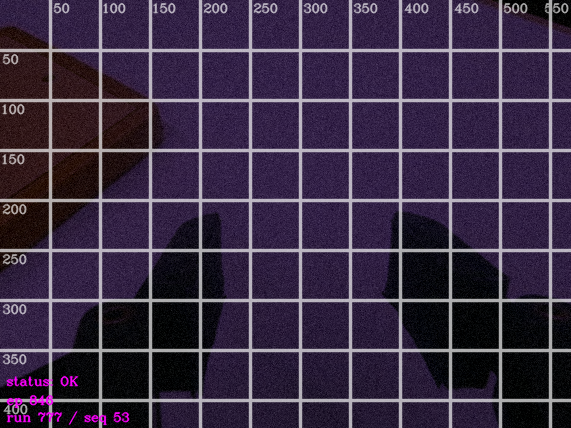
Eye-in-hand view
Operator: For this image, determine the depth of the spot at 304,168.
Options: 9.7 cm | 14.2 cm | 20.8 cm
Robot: 20.8 cm
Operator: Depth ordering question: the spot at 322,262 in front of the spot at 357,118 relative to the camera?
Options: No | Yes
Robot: Yes
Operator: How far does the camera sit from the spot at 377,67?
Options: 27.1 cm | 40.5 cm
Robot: 27.1 cm
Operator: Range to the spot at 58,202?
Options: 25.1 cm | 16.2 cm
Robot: 16.2 cm
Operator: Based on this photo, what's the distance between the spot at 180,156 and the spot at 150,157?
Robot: 1.6 cm
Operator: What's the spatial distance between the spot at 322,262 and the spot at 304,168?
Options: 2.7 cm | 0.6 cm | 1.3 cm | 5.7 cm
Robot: 5.7 cm
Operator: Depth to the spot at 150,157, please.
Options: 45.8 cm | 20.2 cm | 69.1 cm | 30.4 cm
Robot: 20.2 cm
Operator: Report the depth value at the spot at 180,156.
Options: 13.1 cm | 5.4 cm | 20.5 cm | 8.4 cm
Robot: 20.5 cm
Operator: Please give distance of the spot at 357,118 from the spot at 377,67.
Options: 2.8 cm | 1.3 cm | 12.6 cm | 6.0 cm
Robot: 6.0 cm
